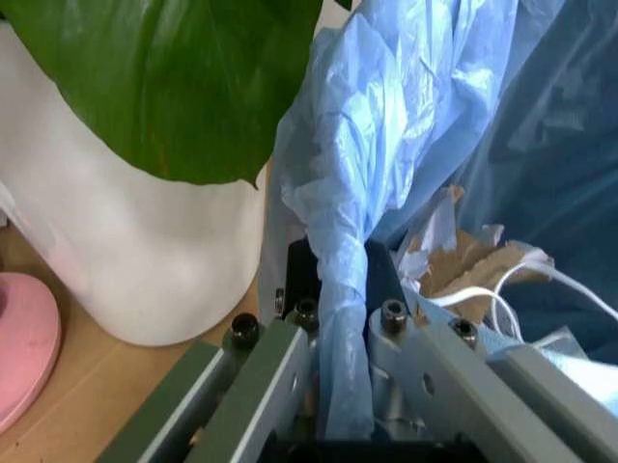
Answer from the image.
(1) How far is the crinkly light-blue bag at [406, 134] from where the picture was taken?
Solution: 126mm.
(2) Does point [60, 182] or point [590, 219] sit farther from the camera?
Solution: point [60, 182]
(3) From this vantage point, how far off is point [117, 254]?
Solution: 350mm or so.
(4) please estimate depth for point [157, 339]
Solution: 496mm or so.
